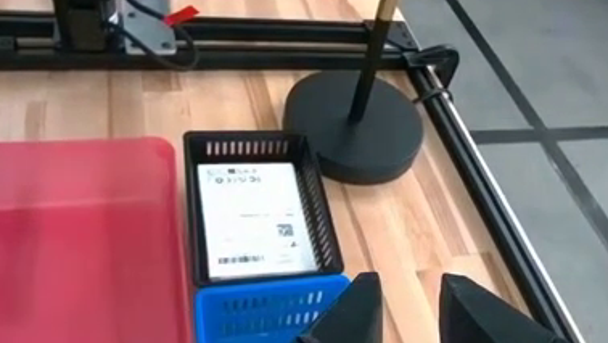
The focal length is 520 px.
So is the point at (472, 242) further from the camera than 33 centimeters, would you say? yes
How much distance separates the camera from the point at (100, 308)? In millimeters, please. 408
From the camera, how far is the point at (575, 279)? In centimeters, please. 150.1
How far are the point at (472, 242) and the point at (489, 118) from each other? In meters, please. 1.611
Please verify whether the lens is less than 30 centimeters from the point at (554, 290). no
